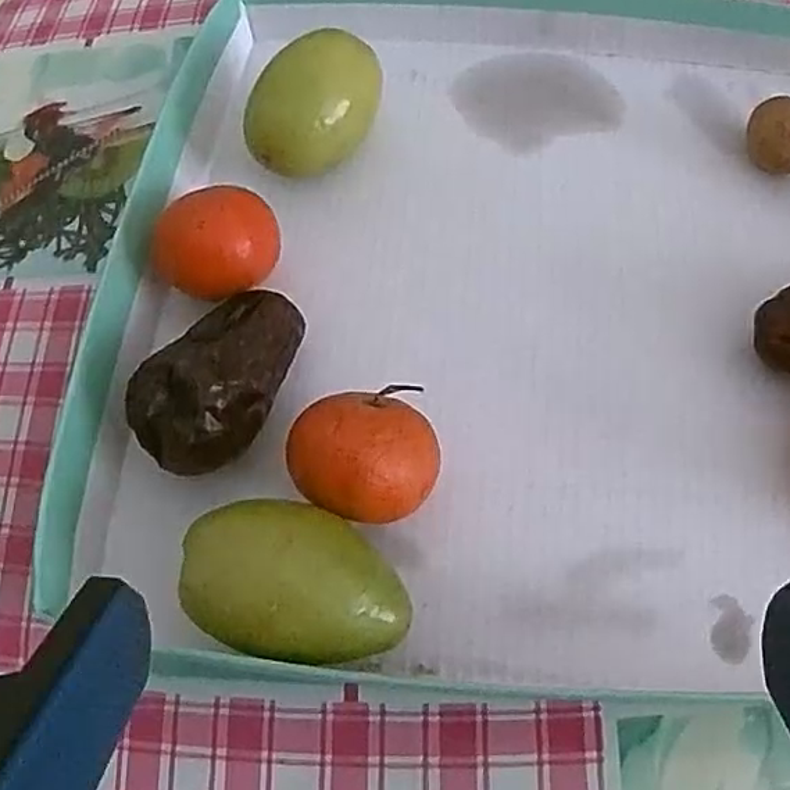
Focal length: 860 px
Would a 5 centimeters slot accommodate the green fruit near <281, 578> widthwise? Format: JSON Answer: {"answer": true}
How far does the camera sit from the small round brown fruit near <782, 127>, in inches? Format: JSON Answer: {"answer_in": 10.2}
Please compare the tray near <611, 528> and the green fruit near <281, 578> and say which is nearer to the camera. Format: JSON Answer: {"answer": "green fruit"}
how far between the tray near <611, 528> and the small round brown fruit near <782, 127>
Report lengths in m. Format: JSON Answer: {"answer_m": 0.144}
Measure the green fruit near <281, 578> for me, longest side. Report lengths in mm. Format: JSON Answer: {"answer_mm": 53}
